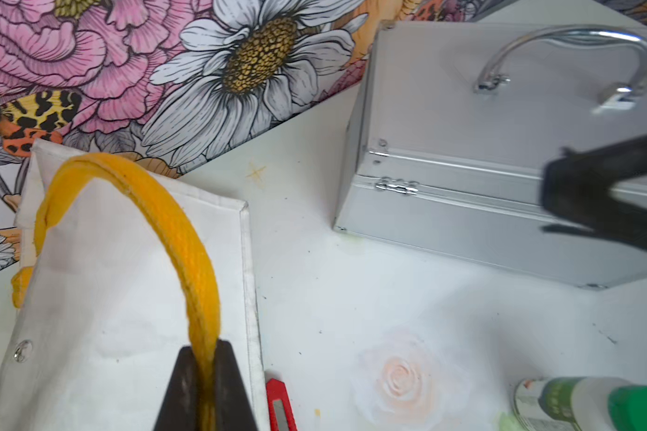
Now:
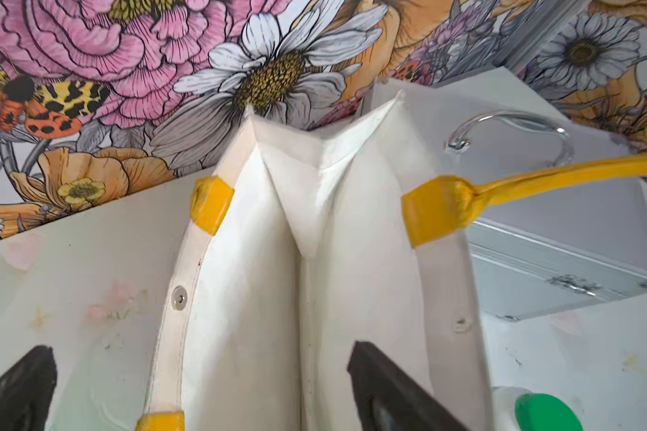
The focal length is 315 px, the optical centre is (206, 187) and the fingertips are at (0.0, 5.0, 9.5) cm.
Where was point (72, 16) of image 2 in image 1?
[15, 22]
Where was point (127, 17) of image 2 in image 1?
[76, 12]
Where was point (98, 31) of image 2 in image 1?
[49, 34]
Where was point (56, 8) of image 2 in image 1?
out of view
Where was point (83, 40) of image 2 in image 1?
[36, 47]
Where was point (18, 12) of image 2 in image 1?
out of view
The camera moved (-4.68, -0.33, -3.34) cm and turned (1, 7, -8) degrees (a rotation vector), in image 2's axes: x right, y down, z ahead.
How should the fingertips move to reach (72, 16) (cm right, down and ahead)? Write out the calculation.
Same point in image 1: (15, 22)
Lens distortion: small
Corrected for the turn = (15, 22) rotated by (-1, -7, 8) degrees = (-12, -14)
Disparity in x = -12 - 72 = -84 px
Pixels from centre = -12 - 206 = -218 px
Depth = (focal length × move right - pixels from centre × move ahead) / disparity = (315 × (-4.68) - (-218) × (-3.34)) / (-84) = (-1474.2 - 728.12) / (-84) = -2202.32 / (-84) = 26.2 cm
Right of the camera ≈ -11.1 cm
Down from the camera ≈ -13.3 cm
From the fingertips = (right, down, depth) - fingertips = (-11.1, -13.3, 26.2) - (0.0, 5.0, 9.5) = (-11.1, -18.3, 16.7) cm
If I closed now, would that point be between the fingertips? no
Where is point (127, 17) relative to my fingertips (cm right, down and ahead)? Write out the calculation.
Same point in image 1: (76, 12)
Lens distortion: small
Corrected for the turn = (76, 12) rotated by (-1, -7, 8) degrees = (57, -10)
Disparity in x = 57 - 127 = -70 px
Pixels from centre = 57 - 206 = -149 px
Depth = (focal length × move right - pixels from centre × move ahead) / disparity = (315 × (-4.68) - (-149) × (-3.34)) / (-70) = (-1474.2 - 497.66) / (-70) = -1971.86 / (-70) = 28.2 cm
Right of the camera ≈ -7.0 cm
Down from the camera ≈ -14.3 cm
From the fingertips = (right, down, depth) - fingertips = (-7.0, -14.3, 28.2) - (0.0, 5.0, 9.5) = (-7.0, -19.3, 18.7) cm
If I closed now, would that point be between the fingertips? no
